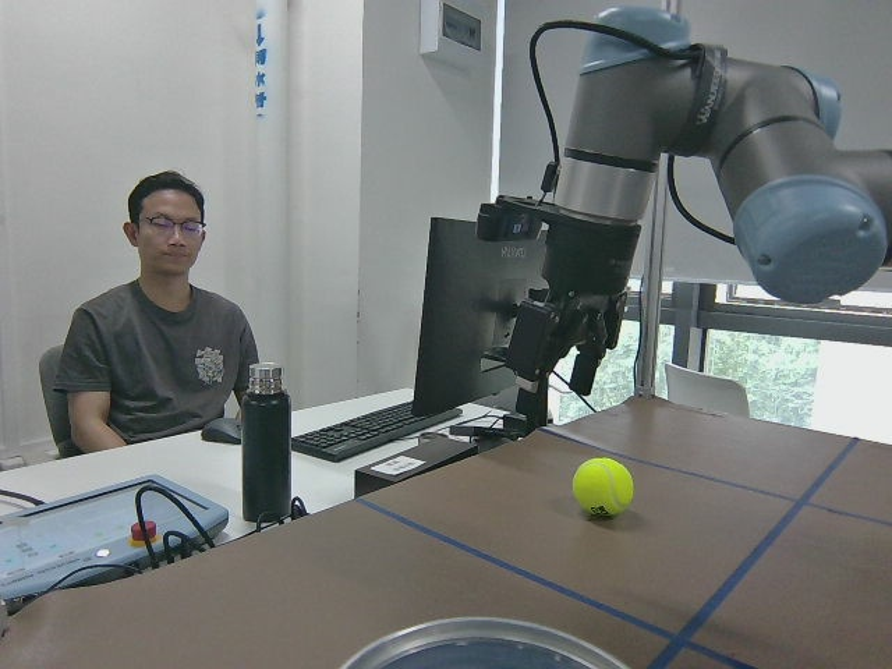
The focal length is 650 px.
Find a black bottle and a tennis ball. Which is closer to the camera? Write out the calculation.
Black bottle: at (265, 404), depth ≈ 91.6 cm
Tennis ball: at (602, 481), depth ≈ 73.8 cm
Comparison: 73.8 < 91.6
Closer to the camera: tennis ball
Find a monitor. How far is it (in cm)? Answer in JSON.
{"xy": [478, 279], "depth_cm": 111.3}
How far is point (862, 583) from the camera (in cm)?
61.6
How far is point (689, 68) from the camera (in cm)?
45.7
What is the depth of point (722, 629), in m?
0.534
